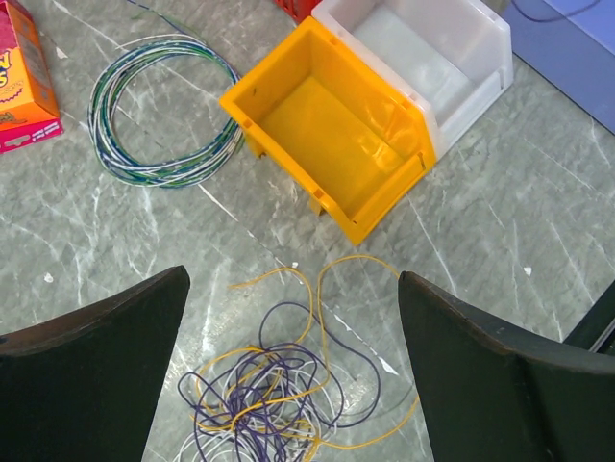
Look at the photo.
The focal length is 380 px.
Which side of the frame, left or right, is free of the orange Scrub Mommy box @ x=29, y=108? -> right
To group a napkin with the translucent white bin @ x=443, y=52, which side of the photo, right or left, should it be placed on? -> right
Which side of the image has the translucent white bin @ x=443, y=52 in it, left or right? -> right
